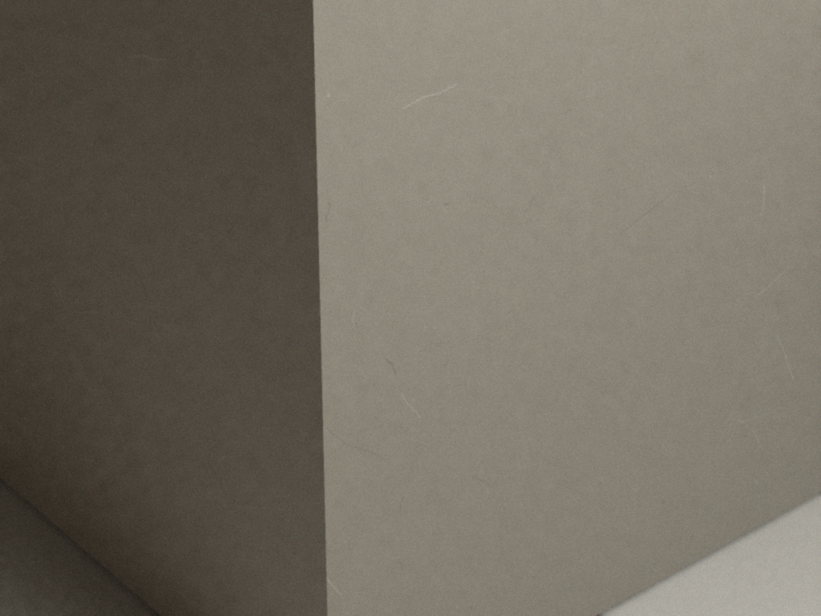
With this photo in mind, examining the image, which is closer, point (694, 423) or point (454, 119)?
point (454, 119)

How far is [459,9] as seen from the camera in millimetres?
264

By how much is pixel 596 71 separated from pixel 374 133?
0.053 metres

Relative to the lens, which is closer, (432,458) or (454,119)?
(454,119)

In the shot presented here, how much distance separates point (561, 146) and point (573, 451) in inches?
2.72

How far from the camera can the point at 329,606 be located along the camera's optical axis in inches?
11.45

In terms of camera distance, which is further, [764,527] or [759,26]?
[764,527]

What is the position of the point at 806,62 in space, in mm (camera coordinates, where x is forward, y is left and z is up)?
(334, -85, 53)

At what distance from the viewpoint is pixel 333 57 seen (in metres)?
0.249

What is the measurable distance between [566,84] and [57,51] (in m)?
0.104

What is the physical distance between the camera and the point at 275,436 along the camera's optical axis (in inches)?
11.36

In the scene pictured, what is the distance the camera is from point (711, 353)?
0.346 m

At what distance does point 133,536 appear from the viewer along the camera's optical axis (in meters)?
0.349

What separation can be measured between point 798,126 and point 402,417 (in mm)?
117

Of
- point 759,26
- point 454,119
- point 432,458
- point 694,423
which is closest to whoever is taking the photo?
point 454,119

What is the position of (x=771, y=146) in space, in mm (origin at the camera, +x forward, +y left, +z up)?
(335, -78, 35)

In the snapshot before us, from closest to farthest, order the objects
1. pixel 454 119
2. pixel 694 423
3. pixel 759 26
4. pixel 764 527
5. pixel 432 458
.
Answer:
pixel 454 119
pixel 432 458
pixel 759 26
pixel 694 423
pixel 764 527

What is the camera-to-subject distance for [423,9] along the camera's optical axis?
25.8 centimetres

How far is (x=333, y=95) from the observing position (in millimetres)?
252

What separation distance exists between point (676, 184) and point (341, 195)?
0.289 feet

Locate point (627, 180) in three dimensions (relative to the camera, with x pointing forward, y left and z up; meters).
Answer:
(0.307, -0.043, 0.025)

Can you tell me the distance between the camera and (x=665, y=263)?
324 millimetres

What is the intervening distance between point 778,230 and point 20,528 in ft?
0.642
